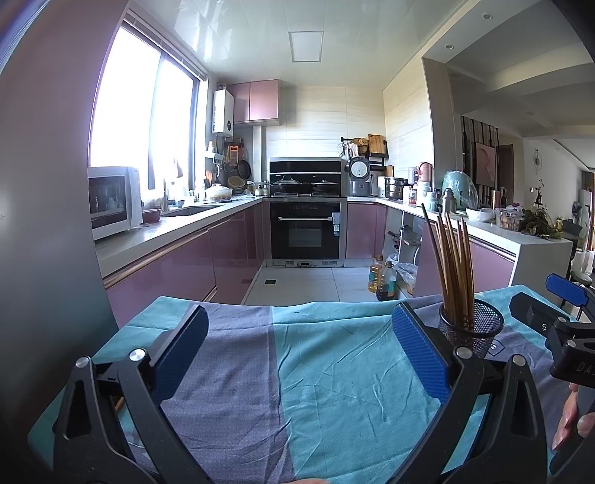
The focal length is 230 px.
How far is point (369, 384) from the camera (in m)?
0.23
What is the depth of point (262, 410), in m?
0.20
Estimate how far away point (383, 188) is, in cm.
218.0
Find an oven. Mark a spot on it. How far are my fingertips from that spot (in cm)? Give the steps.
Where the fingertips would meet: pixel (299, 301), depth ≈ 13.1 cm
Oven: pixel (305, 231), depth ≈ 239.2 cm
Forward = object depth - fingertip depth = 239.2 - 13.1 = 226.1 cm
Right of the fingertips ≈ 5.7 cm
Down from the fingertips ≈ -13.6 cm
Straight-line distance = √(forward² + right² + down²) = √(226.1² + 5.7² + (-13.6)²) = 226.6 cm
